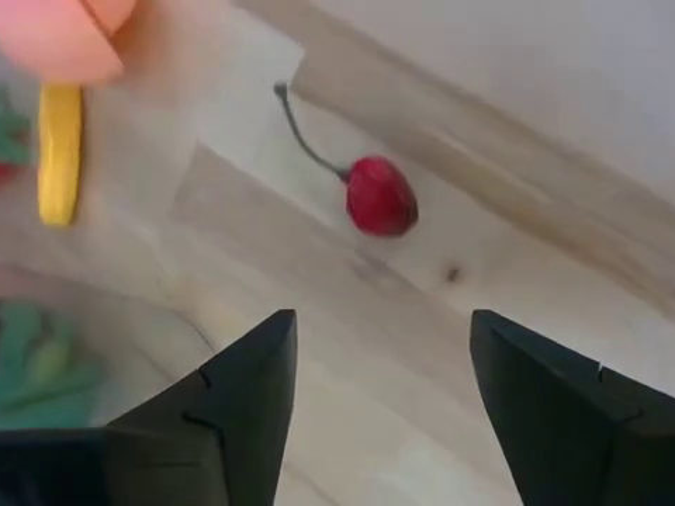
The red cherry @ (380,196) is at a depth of 0.126 metres.
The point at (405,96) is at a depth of 0.132 metres.
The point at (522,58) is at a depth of 0.120 metres.
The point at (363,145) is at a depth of 0.139 metres.
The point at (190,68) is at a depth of 0.150 metres.
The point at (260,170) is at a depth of 0.151 metres.
